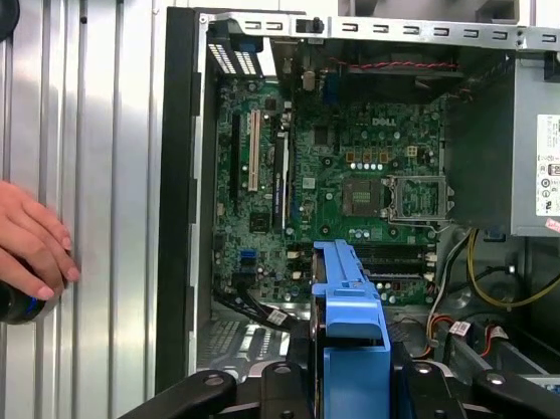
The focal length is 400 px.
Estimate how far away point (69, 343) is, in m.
0.442
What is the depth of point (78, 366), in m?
0.443
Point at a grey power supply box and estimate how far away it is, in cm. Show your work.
Pixel: (533, 142)
Edge pixels: (528, 235), (533, 56)
Span in pixels = sqrt((533 - 528)^2 + (235 - 56)^2) = 179 px
Real span ≈ 13.7 cm
Distance = focal length * real span / span in pixels = 400 * 13.7 / 179 = 30.6 cm
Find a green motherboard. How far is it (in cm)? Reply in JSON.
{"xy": [314, 169], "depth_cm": 43.7}
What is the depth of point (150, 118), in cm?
44.9
